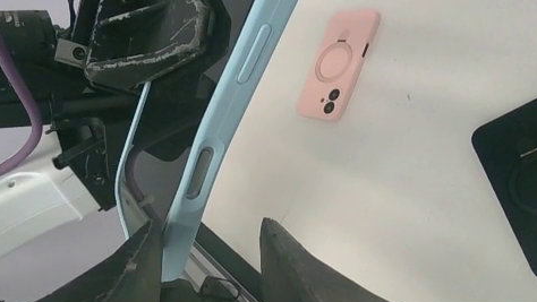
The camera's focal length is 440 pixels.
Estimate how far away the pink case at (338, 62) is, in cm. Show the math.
Actual size: about 14.8 cm
Edge pixels: (316, 118), (359, 11)
Size in the image = sqrt((359 - 316)^2 + (118 - 11)^2) = 115 px
Distance from the camera = focal length * actual size / size in the image = 440 * 14.8 / 115 = 56.6 cm
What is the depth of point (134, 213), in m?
0.188
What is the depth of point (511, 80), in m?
0.405
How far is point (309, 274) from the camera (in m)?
0.097
